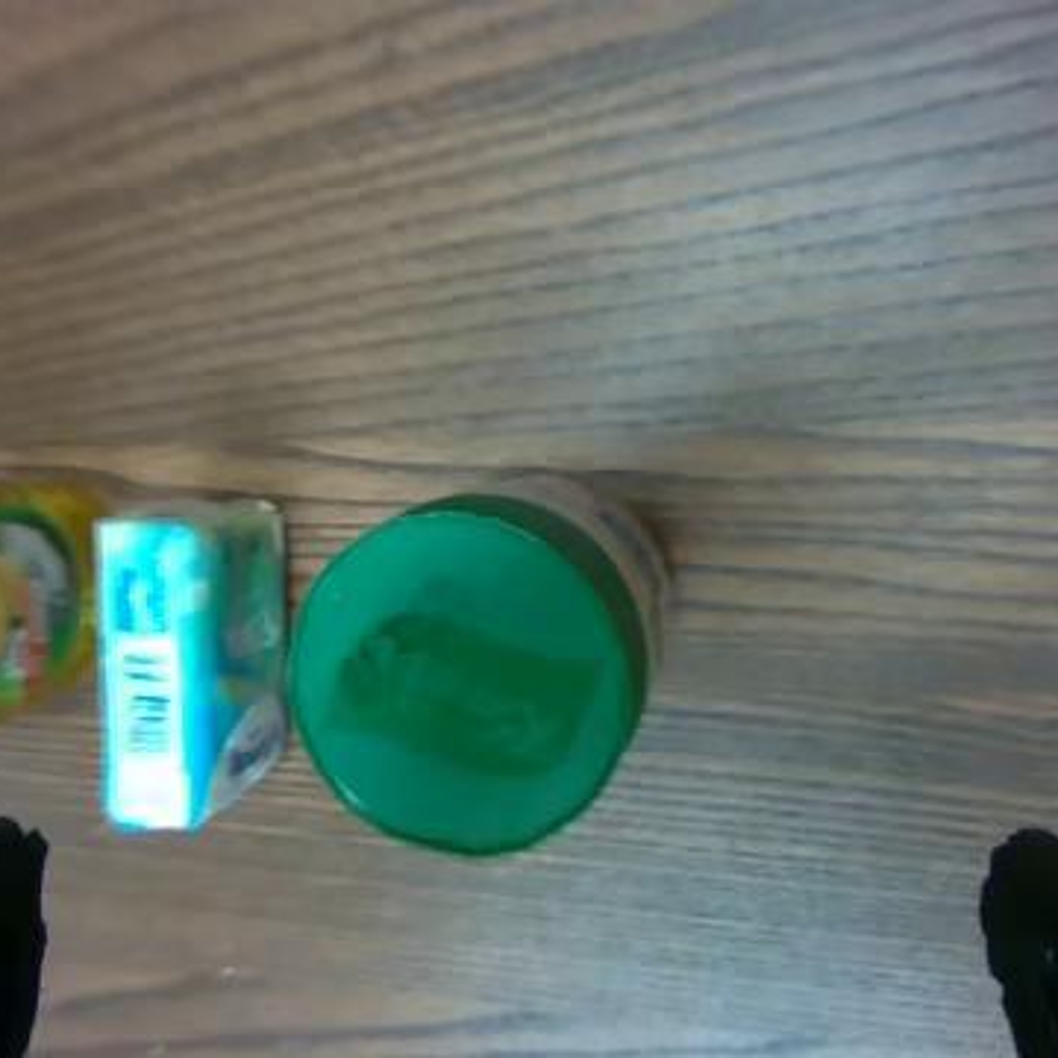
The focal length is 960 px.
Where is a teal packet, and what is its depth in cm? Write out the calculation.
Position in the image: (189, 559)
Edge pixels: (191, 506), (191, 827)
Apparent size = 827 - 506 = 321 px
True size: about 7.7 cm
Depth = focal length * true size / apparent size = 960 * 7.7 / 321 = 23.0 cm
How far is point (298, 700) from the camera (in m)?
0.182
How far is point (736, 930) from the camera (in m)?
0.254
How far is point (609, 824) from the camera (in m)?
0.258
